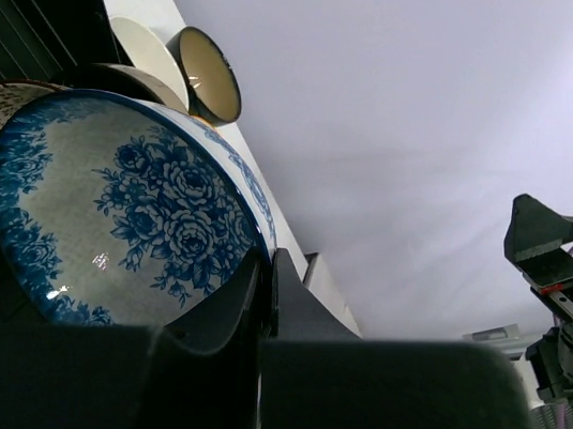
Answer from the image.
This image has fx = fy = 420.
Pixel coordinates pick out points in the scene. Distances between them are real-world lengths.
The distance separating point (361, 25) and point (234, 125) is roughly 24.6cm.
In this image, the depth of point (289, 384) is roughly 3.1cm.
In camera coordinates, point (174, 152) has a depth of 16.1cm.
